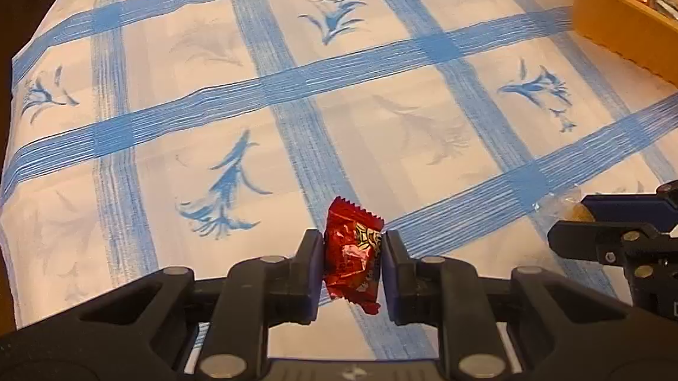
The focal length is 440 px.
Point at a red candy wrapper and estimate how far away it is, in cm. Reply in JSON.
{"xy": [352, 231], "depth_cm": 15.2}
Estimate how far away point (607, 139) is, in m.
0.275
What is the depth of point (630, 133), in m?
0.282
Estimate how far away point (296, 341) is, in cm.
18.9
